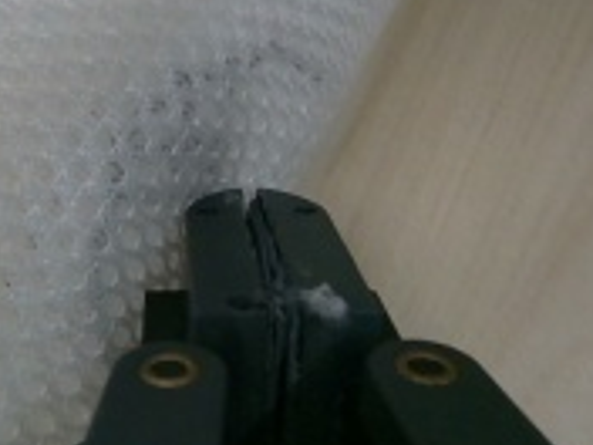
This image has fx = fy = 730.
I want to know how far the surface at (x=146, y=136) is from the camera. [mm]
I'd say 104 millimeters.
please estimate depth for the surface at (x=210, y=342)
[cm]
7.7 centimeters, roughly.
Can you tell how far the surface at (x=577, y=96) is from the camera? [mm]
About 139 millimeters.
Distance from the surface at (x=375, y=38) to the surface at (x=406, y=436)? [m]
Looks like 0.081 meters.
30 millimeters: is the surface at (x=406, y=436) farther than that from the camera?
Yes
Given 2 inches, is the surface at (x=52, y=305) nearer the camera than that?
No
